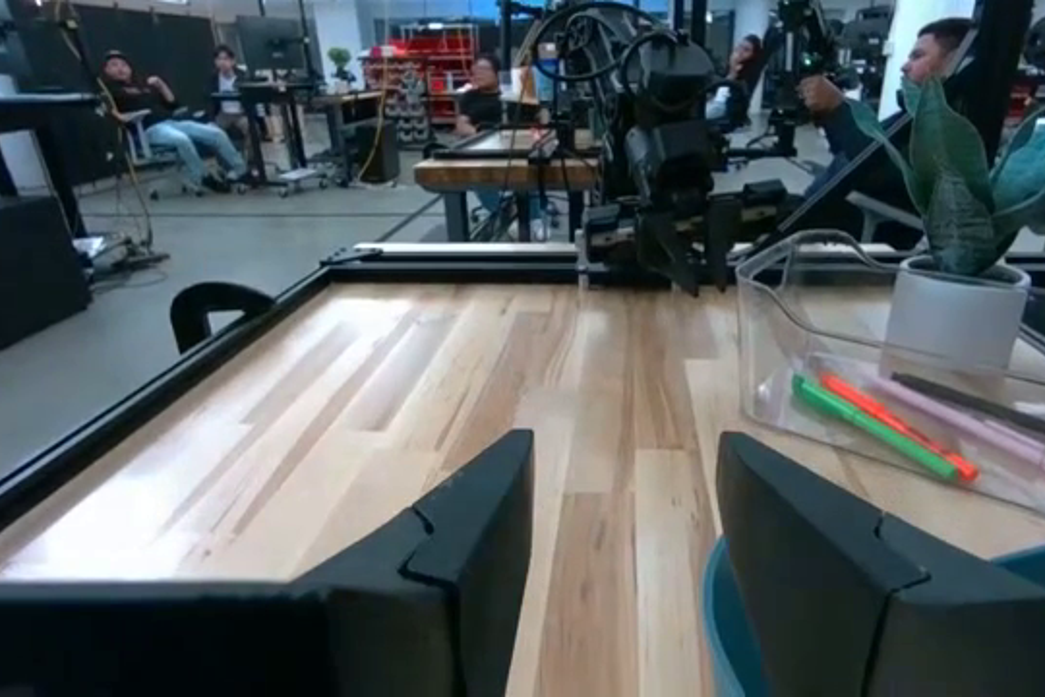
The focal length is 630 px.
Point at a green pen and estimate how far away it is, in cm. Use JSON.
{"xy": [809, 390], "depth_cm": 46.0}
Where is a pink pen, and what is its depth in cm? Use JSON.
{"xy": [993, 434], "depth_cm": 41.9}
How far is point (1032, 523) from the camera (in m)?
0.35
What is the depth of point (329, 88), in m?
5.06
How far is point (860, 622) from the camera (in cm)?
6.3
